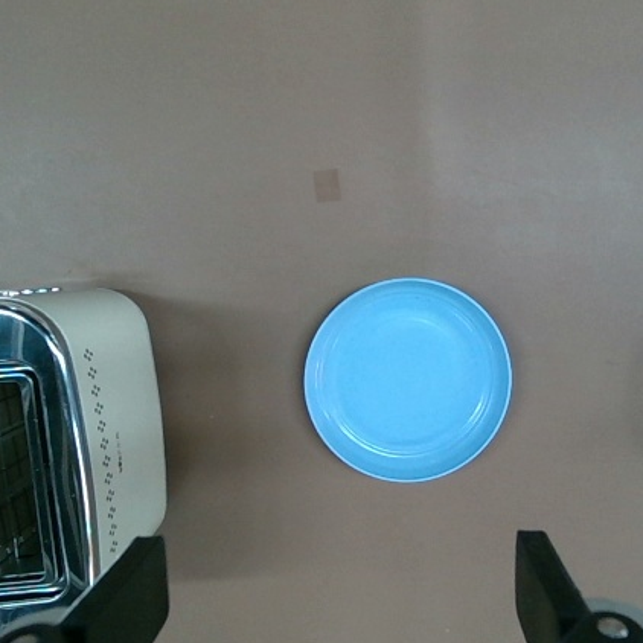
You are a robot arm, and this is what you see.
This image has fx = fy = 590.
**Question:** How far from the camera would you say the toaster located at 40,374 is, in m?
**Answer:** Around 0.387 metres.

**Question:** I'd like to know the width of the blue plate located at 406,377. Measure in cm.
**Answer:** 19.9 centimetres

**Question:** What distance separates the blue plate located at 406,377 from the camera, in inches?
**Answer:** It's about 22.9 inches away.

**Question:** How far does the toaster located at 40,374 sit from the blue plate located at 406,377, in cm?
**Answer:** ~31.6 centimetres

